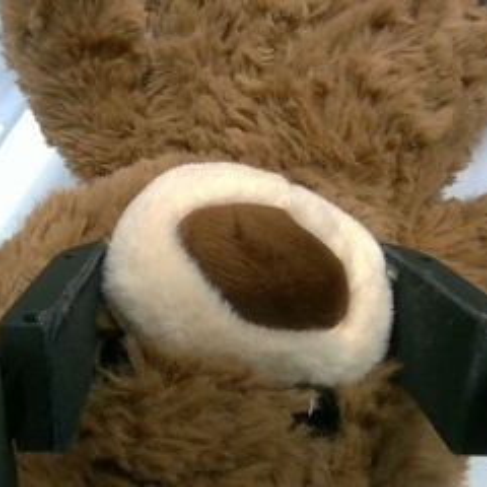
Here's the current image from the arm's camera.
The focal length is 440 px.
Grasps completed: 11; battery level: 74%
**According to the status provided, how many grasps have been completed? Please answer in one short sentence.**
The number of grasps completed is 11.

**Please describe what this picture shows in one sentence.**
The picture shows a close, upside-down view of a brown plush bear's face, with dark gripper jaws on either side of its cream muzzle.

**Measured side to side, is the cream muzzle seen at (248, 268) larger than 2 inches?**
Yes.

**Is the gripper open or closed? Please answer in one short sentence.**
The gripper is open, with its jaws apart on either side of the toy's muzzle.

**Quick one: depth of the cream muzzle seen at (248, 268) (inches)?**
It's roughly 3.6 inches from the lens.

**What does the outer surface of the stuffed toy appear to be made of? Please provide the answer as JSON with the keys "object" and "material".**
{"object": "stuffed toy", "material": "plush synthetic fur"}

